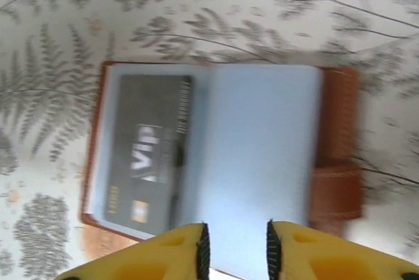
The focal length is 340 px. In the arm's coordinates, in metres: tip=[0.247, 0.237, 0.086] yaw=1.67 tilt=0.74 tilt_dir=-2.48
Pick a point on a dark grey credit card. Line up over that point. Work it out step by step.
Dark grey credit card: at (141, 157)
Where the gripper would land: (295, 212)
Offset right in the image ≈ -0.087 m
Offset up in the image ≈ 0.026 m
Image right, in the arm's axes = (cos(yaw), sin(yaw)) = (cos(1.67), sin(1.67)) = (-0.099, 0.995)
Image up, in the arm's axes = (-sin(yaw), cos(yaw)) = (-0.995, -0.099)
Move = offset right × image right + offset up × image up = -0.087 × (-0.099, 0.995) + 0.026 × (-0.995, -0.099) = (-0.017, -0.089) m
New position = tip + move = (0.247, 0.237) + (-0.017, -0.089) = (0.230, 0.148) m
Length of the move = √((-0.017)² + (-0.089)²) = 0.091 m
Lined up before moving (within 0.02 m)? 0.091 ≥ 0.02, so no
